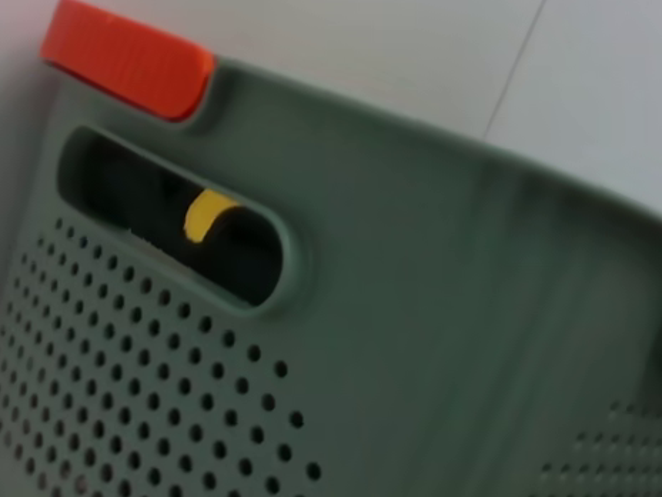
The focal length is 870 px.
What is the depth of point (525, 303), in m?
0.224
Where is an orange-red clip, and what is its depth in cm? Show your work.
Pixel: (129, 59)
Endpoints: (113, 94), (141, 23)
Size in the image = √((141 − 113)² + (94 − 23)²) = 76 px
Real size ≈ 2.5 cm
Depth = focal length × real size ÷ size in the image = 870 × 2.5 ÷ 76 = 28.6 cm
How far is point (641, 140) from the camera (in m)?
0.728
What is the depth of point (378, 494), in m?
0.238
